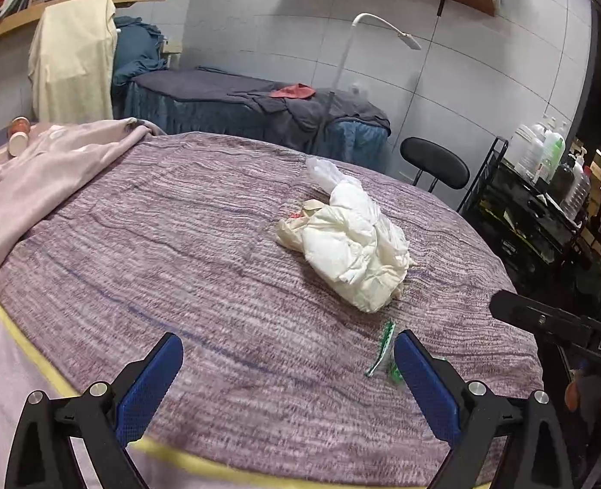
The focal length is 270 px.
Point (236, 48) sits 155.7 cm from the camera.
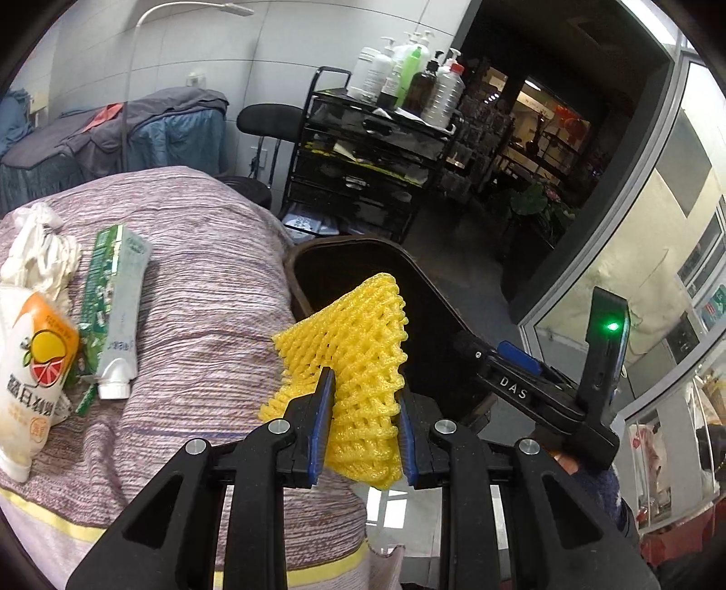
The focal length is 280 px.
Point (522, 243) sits 172.5 cm from the camera.
